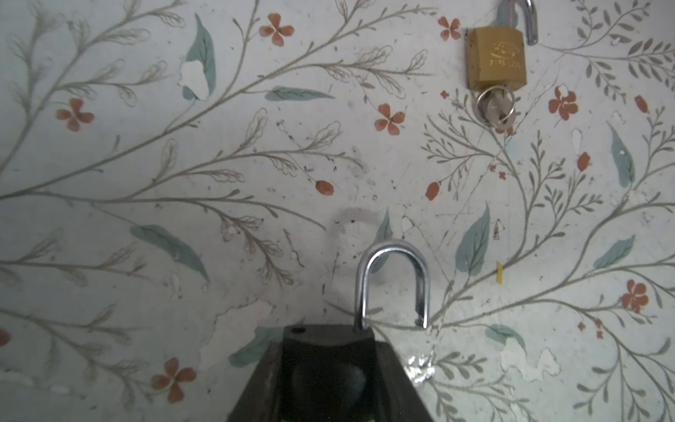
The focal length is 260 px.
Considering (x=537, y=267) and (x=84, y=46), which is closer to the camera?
(x=84, y=46)

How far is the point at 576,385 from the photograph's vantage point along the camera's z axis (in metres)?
0.127

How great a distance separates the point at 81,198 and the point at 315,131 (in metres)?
0.094

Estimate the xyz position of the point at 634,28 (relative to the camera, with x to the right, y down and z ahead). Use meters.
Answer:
(0.162, -0.093, 0.148)

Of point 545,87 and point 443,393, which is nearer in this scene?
point 443,393

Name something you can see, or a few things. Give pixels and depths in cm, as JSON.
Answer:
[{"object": "black padlock", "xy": [326, 381], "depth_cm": 8.2}, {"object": "brass padlock", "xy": [496, 57], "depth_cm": 12.1}, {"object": "key", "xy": [496, 106], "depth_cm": 13.0}]

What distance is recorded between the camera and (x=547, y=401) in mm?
124

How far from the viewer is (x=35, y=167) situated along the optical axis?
3.76 inches

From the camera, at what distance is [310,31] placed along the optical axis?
0.117m

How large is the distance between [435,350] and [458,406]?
0.080 ft

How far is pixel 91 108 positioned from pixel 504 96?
18.2cm

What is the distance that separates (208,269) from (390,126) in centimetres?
9.6

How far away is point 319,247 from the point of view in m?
0.111

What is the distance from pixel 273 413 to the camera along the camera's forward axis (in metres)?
0.075

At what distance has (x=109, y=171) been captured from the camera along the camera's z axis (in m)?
0.100

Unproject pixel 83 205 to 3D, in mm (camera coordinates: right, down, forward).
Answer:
(-98, -2, 97)

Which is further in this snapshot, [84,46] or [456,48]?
[456,48]

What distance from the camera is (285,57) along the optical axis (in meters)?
0.114
